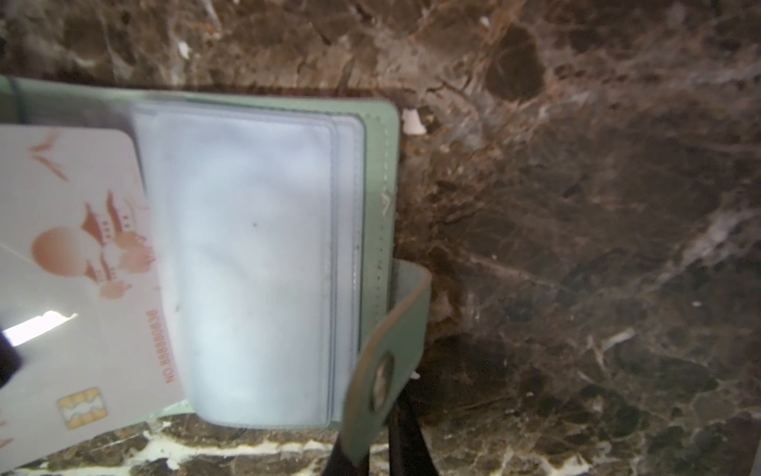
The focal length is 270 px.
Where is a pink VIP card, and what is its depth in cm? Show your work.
Pixel: (96, 377)
Endpoints: (91, 129), (91, 437)
Span in the image = 437 - 129 = 308 px
Actual span: about 8.9 cm
Distance = focal length * actual span / span in the image = 270 * 8.9 / 308 = 7.8 cm
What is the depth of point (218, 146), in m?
0.071
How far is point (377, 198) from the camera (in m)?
0.076
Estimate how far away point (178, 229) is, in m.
0.077
